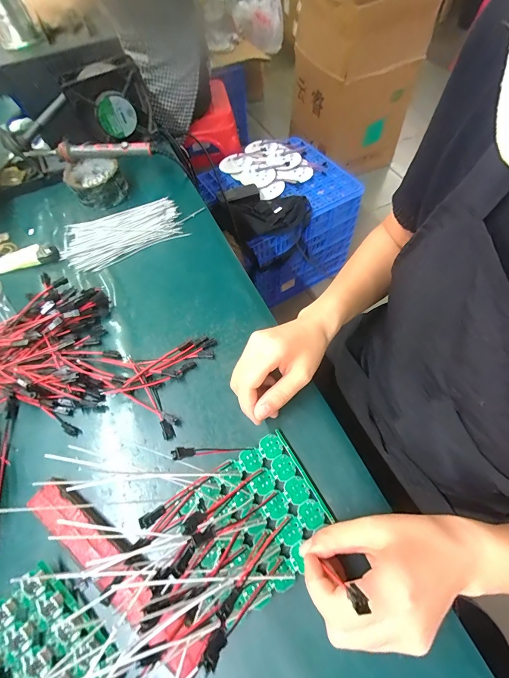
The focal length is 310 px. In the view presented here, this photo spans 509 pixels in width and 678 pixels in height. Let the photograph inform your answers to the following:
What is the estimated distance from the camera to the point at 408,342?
0.297 metres

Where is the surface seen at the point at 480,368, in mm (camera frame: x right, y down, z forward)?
(164, 22, 226)

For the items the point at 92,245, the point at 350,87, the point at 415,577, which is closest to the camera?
the point at 415,577

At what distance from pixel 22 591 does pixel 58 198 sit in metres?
0.534

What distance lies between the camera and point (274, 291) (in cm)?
115.6

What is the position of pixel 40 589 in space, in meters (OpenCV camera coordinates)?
(-0.170, 0.199, 0.247)

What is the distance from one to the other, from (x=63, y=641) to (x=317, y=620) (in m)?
0.193

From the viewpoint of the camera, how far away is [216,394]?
33.7cm

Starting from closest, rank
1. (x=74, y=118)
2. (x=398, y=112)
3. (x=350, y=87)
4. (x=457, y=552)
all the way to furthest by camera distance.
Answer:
(x=457, y=552) → (x=74, y=118) → (x=350, y=87) → (x=398, y=112)

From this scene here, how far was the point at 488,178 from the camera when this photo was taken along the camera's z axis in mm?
198

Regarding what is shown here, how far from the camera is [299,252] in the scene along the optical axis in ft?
3.467

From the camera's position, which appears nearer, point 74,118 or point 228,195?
point 74,118

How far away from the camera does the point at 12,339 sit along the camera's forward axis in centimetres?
35.0

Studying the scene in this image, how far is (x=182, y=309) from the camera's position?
1.299 feet

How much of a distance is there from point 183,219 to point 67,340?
239 millimetres

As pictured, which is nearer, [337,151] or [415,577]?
[415,577]

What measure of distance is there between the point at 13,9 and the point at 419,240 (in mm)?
647

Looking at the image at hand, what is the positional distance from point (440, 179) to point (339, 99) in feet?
4.456

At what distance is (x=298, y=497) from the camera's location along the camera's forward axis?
0.905ft

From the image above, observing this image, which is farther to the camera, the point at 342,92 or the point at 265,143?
the point at 342,92

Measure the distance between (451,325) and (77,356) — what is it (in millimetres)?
379

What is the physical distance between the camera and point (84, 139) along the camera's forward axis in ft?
1.970

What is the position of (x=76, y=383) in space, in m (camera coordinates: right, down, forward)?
(-0.193, 0.048, 0.338)
